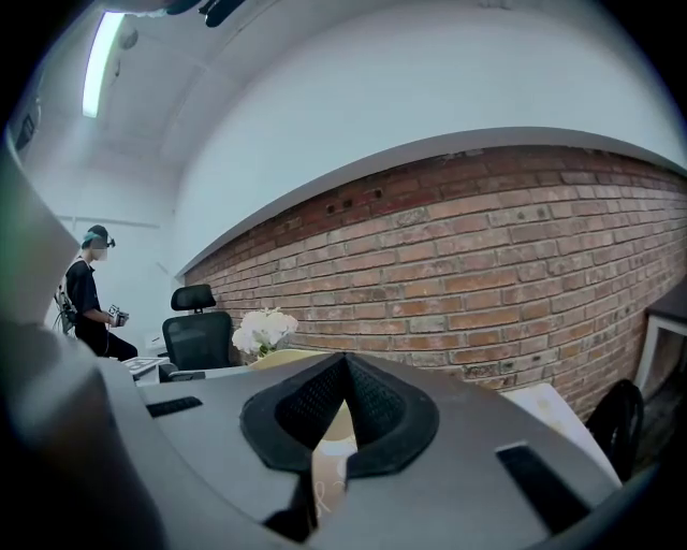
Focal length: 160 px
the spot at <301, 231> distance to camera = 71.2 centimetres
the spot at <365, 234> depth value = 57.8 centimetres
the spot at <360, 181> z-depth = 58.3 centimetres
